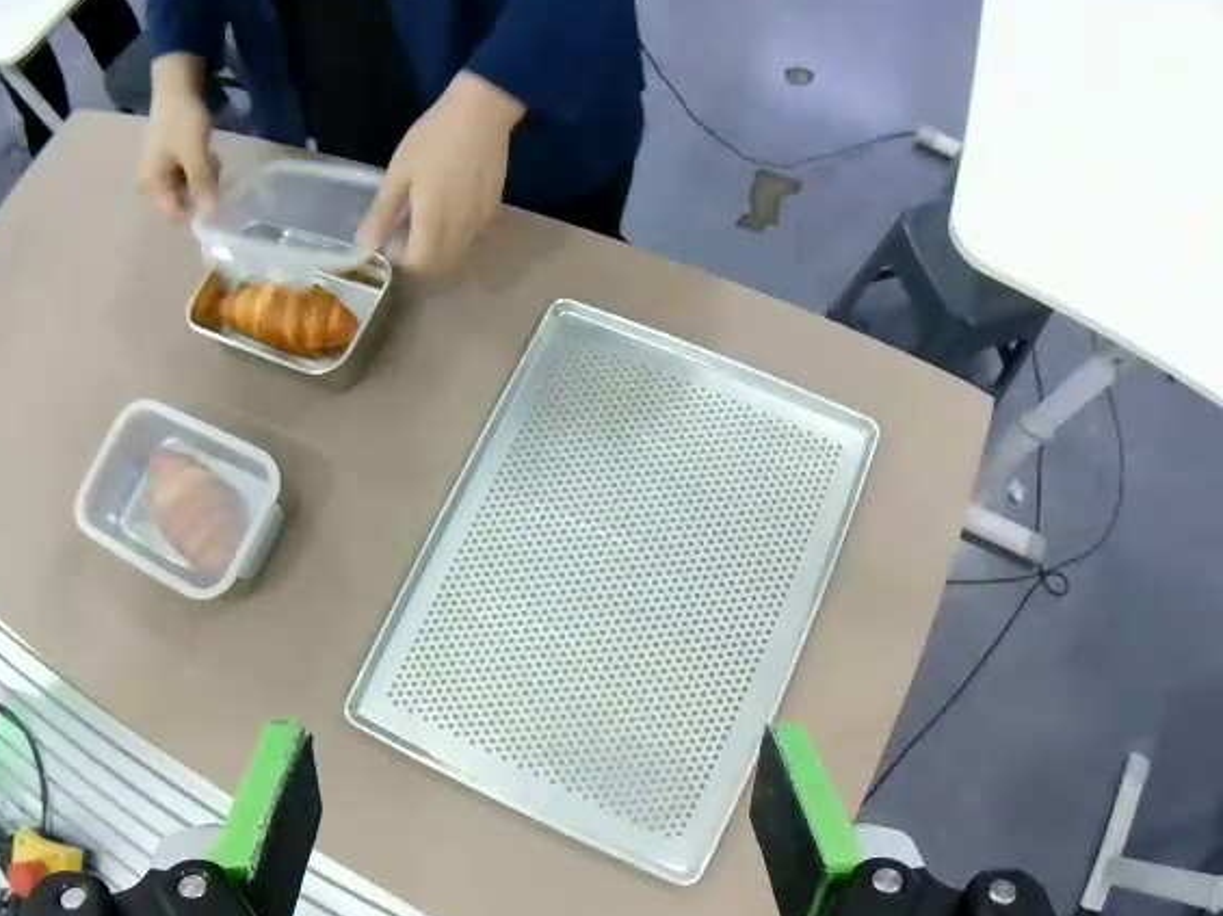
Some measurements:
<question>If every pixel's y were replaced by height minus y, which side would the container near column 113, row 516 land on, right or left?</question>
<answer>left</answer>
<question>Right or left: which direction should I push the golden croissant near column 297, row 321 to widen its gap from the photo's centre line?</question>
<answer>left</answer>
<question>If you push the container near column 113, row 516 toward the centre of the photo, on which side of it are you, left or right?</question>
<answer>left</answer>
